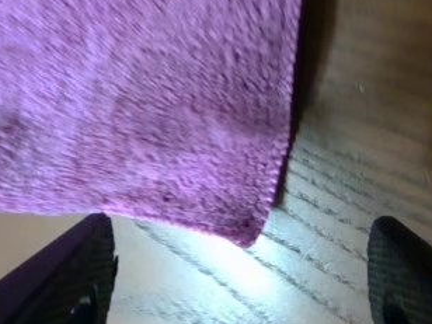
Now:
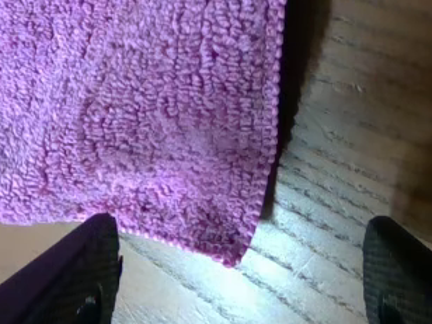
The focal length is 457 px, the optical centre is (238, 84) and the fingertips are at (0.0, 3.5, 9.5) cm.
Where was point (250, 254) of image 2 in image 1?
[262, 239]
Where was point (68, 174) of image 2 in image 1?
[100, 165]
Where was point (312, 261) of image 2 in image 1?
[318, 244]
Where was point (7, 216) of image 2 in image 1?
[40, 206]
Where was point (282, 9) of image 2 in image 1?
[296, 18]
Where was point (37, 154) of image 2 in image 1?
[70, 147]
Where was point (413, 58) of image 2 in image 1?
[409, 62]
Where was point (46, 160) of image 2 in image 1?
[80, 152]
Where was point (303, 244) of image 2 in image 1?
[310, 228]
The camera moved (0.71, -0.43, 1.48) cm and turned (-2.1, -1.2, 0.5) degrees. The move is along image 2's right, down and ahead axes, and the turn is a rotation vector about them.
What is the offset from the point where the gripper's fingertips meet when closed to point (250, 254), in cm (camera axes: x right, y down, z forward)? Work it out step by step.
Match in image 1: (262, 239)
Lens distortion: small
Corrected for the turn = (262, 239) rotated by (2.1, 1.2, -0.5) degrees = (273, 220)
Disparity in y = 220 - 254 = -34 px
Pixels from centre = 220 - 84 = 136 px
Depth = (focal length * move down - pixels from centre * move ahead) / disparity = (457 * (-0.43) - 136 * 1.48) / (-34) = (-196.51 - 201.28) / (-34) = -397.79 / (-34) = 11.7 cm
Right of the camera = (x - centre x) * depth / focal length = (250 - 238) * 11.7 / 457 = 0.3 cm
Down from the camera = (y - centre y) * depth / focal length = (254 - 84) * 11.7 / 457 = 4.4 cm
Offset = (right, down, depth) - fingertips = (0.3, 4.4, 11.7) - (0.0, 3.5, 9.5) = (0.3, 0.9, 2.2) cm
Between the fingers? no
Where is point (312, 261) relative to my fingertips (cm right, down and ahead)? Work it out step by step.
Match in image 1: (318, 244)
Lens distortion: small
Corrected for the turn = (318, 244) rotated by (2.1, 1.2, -0.5) degrees = (328, 225)
Disparity in y = 225 - 261 = -36 px
Pixels from centre = 225 - 84 = 141 px
Depth = (focal length * move down - pixels from centre * move ahead) / disparity = (457 * (-0.43) - 141 * 1.48) / (-36) = (-196.51 - 208.68) / (-36) = -405.19 / (-36) = 11.3 cm
Right of the camera = (x - centre x) * depth / focal length = (312 - 238) * 11.3 / 457 = 1.8 cm
Down from the camera = (y - centre y) * depth / focal length = (261 - 84) * 11.3 / 457 = 4.4 cm
Offset = (right, down, depth) - fingertips = (1.8, 4.4, 11.3) - (0.0, 3.5, 9.5) = (1.8, 0.9, 1.8) cm
Between the fingers? maybe
